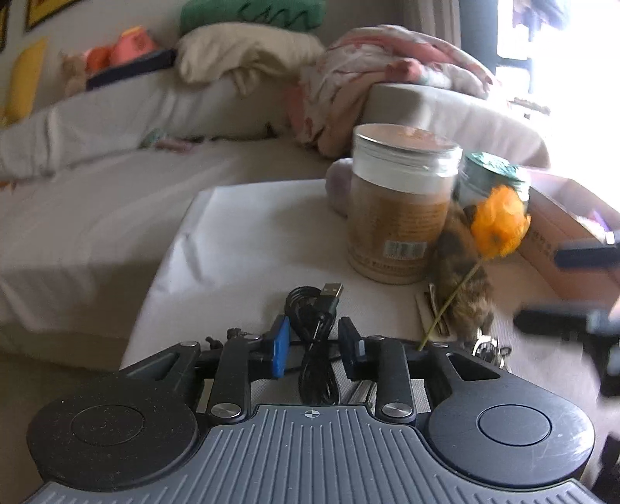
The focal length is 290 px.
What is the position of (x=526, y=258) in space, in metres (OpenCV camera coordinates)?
(0.215, 0.002, 0.232)

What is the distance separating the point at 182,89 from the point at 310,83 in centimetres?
43.7

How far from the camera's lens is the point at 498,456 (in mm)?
40

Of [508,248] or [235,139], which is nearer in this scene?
[508,248]

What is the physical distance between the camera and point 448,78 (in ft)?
1.453

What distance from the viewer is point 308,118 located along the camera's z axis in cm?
65.0

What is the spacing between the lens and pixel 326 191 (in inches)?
12.91

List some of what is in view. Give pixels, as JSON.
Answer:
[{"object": "black cable", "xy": [316, 322]}]

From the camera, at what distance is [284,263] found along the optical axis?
22.3 cm

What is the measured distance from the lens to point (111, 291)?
1.308 feet

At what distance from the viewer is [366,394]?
0.127m

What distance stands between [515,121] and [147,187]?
2.223 feet

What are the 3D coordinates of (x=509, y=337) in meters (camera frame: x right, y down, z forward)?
(0.136, 0.056, 0.160)

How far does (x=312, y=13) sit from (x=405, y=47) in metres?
0.403

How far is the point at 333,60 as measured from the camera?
54.2 centimetres

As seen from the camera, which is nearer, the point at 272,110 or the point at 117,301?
the point at 117,301

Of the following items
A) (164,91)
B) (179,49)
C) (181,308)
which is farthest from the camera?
(164,91)

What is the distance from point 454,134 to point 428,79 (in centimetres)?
19.1
